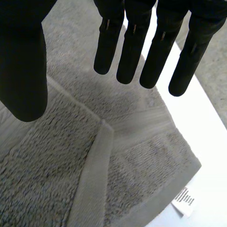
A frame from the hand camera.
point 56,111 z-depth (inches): 6
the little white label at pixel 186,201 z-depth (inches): 9
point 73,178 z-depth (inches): 6
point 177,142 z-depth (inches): 10
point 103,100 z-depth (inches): 8
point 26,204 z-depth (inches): 5
